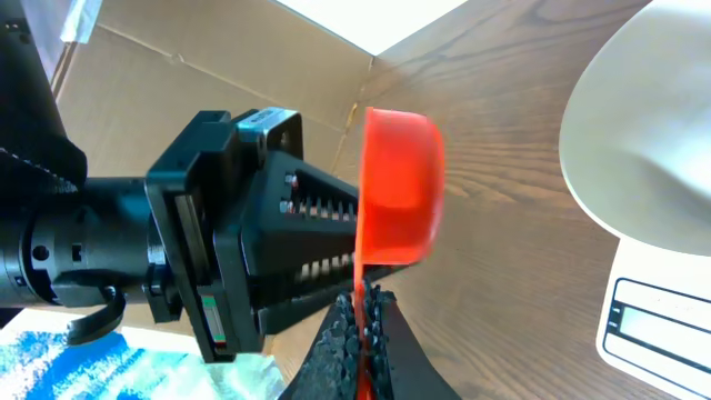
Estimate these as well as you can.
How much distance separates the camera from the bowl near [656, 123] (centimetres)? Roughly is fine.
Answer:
Approx. 24 cm.
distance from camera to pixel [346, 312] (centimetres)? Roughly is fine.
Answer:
Approx. 9 cm.
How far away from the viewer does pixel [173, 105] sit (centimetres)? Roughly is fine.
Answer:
Approx. 78 cm.
